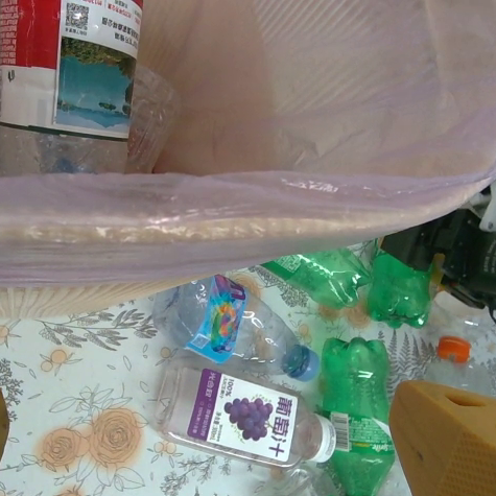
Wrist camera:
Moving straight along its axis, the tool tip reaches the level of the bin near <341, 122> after 4 in.
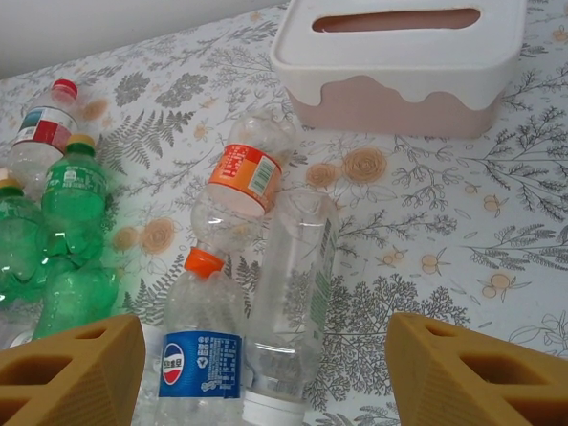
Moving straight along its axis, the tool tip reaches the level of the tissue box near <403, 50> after 9 in.
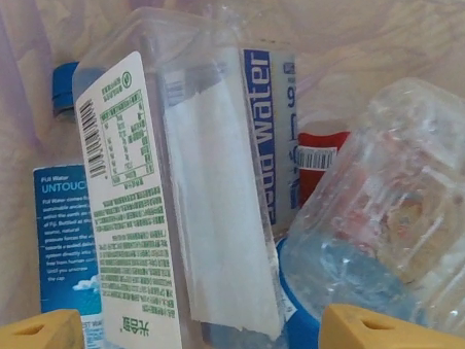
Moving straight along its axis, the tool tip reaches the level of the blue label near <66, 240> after 3 in.
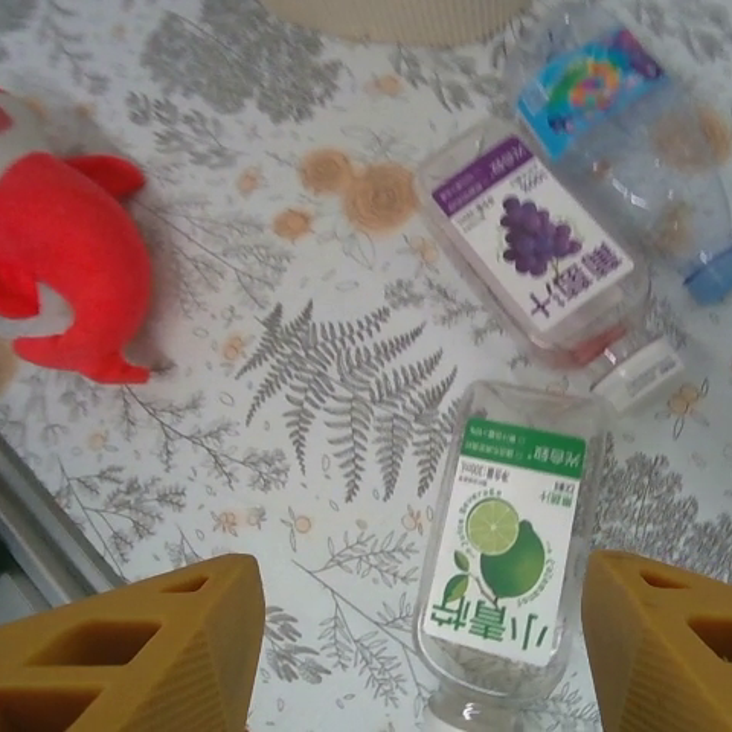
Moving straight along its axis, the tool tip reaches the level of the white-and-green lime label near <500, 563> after 5 in.
